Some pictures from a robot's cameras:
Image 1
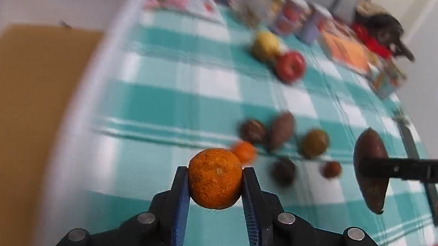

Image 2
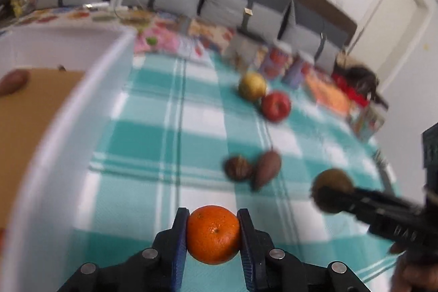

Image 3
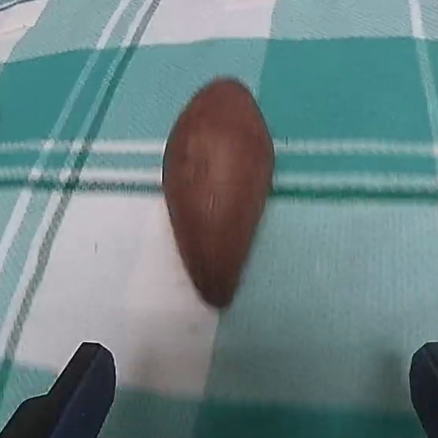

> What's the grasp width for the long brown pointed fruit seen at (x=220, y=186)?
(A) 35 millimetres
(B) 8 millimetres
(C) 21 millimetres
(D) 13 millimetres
(A) 35 millimetres
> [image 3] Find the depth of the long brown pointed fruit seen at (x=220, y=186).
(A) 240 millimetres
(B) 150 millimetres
(B) 150 millimetres
